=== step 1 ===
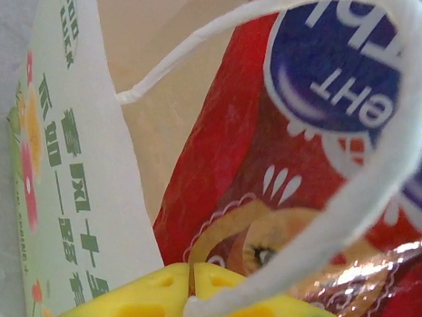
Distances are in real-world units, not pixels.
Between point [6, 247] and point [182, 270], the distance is twenty-nine centimetres.
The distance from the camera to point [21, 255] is thirty-one centimetres.
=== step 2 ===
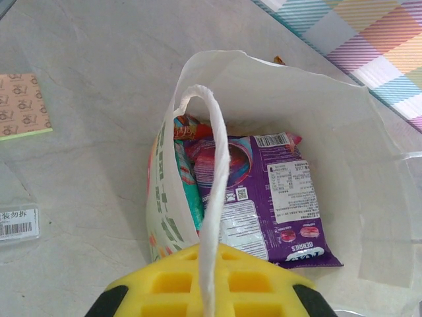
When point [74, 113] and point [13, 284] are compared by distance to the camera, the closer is point [13, 284].
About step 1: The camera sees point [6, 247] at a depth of thirty-one centimetres.
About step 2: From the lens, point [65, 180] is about thirty-three centimetres away.
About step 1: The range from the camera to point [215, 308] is seven centimetres.
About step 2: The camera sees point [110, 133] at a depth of thirty-seven centimetres.
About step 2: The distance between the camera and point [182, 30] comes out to forty-six centimetres.
